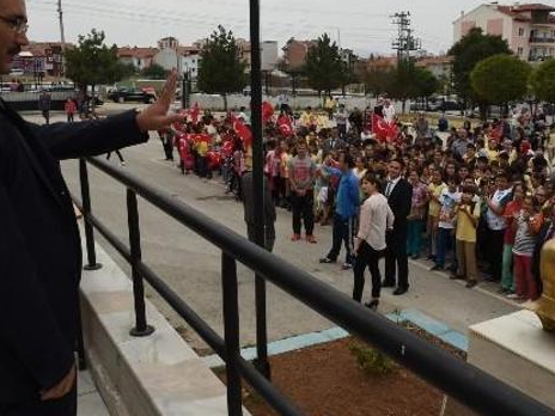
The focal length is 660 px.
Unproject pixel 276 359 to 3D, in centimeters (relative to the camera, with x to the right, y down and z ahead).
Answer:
(0, 141, 622)

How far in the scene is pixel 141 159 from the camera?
924 inches

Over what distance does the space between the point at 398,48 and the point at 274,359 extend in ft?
230

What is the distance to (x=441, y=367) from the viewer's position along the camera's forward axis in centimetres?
105

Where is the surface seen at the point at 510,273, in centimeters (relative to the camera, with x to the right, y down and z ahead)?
(328, 92, 920)

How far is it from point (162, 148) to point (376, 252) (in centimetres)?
1919

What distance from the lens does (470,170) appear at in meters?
11.1

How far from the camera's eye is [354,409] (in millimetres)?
5012

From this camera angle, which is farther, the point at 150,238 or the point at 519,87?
the point at 519,87

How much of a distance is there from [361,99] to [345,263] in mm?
48841

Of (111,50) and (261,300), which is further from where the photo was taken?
(111,50)

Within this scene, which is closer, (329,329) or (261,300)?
(261,300)

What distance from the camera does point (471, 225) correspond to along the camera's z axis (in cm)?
950

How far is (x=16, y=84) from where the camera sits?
57.6 m

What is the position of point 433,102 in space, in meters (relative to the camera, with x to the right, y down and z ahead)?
(15.81, -10.73, 66.38)

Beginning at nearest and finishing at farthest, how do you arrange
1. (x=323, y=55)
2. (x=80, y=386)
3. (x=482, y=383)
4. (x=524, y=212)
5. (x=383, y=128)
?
(x=482, y=383)
(x=80, y=386)
(x=524, y=212)
(x=383, y=128)
(x=323, y=55)

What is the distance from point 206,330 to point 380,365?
365 centimetres

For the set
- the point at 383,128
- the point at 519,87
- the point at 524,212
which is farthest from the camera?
the point at 519,87

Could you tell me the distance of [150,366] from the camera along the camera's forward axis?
2785 millimetres

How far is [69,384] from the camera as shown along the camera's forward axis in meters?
1.70

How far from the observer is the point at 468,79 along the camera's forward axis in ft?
171

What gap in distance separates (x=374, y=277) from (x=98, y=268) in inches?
197

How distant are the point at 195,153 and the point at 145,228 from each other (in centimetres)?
827
